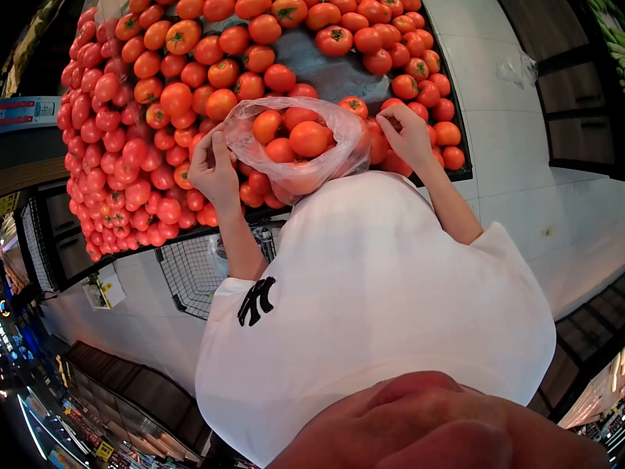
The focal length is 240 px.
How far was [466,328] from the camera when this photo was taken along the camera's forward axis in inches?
6.53

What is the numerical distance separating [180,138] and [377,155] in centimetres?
45.1

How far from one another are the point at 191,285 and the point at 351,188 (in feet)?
3.865

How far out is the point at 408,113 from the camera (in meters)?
0.344

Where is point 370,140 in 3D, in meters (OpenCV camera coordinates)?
(0.108, -0.180, 0.424)

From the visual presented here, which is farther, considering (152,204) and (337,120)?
(152,204)

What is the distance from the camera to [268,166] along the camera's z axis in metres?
0.353

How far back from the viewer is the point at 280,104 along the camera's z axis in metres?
0.386

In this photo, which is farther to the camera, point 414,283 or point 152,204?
point 152,204

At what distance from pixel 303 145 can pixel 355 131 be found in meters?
0.092

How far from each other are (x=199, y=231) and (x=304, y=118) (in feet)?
1.543

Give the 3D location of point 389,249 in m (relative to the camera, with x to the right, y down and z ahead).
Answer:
(0.086, 0.016, 0.261)

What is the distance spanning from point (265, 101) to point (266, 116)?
33 millimetres

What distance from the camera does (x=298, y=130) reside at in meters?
0.384

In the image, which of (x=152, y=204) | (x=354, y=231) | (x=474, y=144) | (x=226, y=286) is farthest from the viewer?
(x=474, y=144)

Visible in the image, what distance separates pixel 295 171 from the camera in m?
0.351

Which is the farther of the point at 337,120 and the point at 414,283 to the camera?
the point at 337,120

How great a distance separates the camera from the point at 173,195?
1.861ft

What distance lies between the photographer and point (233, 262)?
394 millimetres

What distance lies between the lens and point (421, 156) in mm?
362

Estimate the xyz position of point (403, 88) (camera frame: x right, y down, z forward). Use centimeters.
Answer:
(18.7, -30.9, 41.4)

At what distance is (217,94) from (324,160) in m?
0.253

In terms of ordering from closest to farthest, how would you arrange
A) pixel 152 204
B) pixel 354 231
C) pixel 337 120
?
pixel 354 231
pixel 337 120
pixel 152 204
